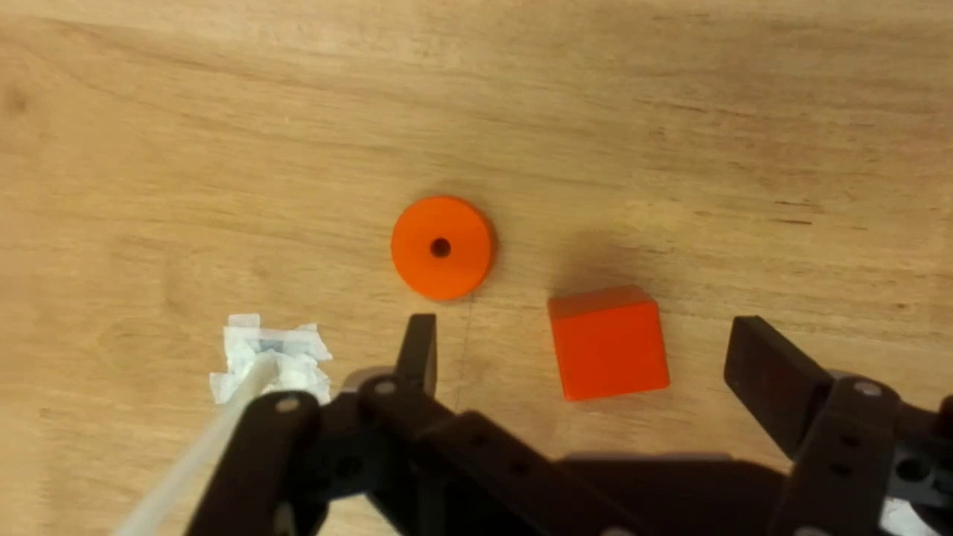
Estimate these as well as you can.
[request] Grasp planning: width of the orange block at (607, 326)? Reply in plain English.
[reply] The real width of the orange block at (607, 326) is roughly 33 millimetres.
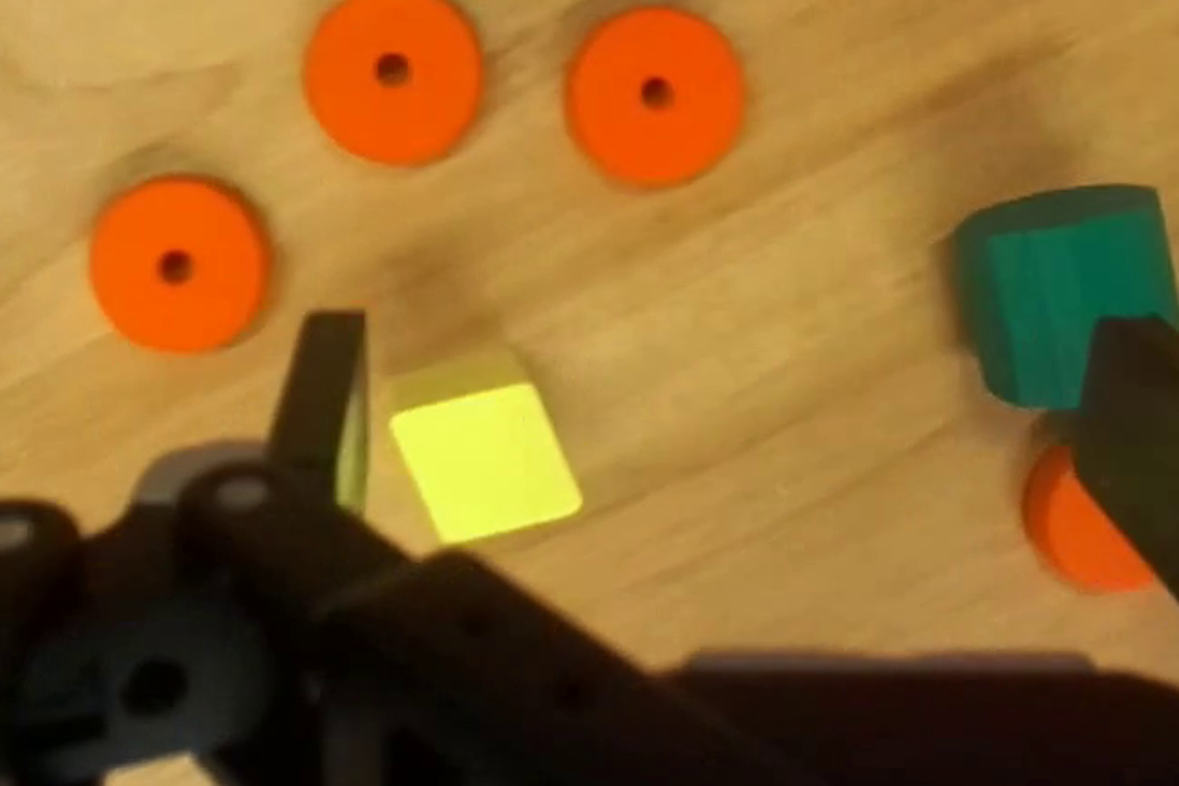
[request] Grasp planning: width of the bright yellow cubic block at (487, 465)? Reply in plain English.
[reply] The real width of the bright yellow cubic block at (487, 465) is roughly 28 millimetres.
